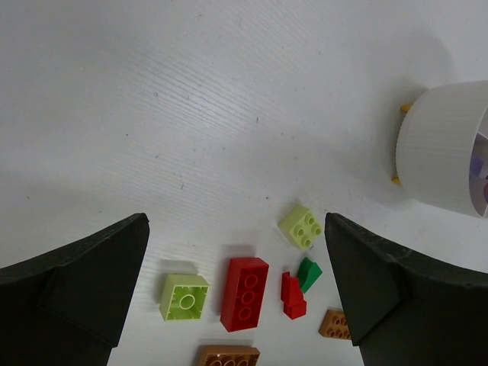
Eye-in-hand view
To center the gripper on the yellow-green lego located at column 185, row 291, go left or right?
left
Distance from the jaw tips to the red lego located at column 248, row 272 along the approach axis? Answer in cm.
roughly 2.8 cm
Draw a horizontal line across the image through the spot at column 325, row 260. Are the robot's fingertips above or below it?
above
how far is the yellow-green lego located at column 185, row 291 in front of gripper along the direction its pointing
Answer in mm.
roughly 6 mm
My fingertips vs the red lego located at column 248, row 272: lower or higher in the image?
higher
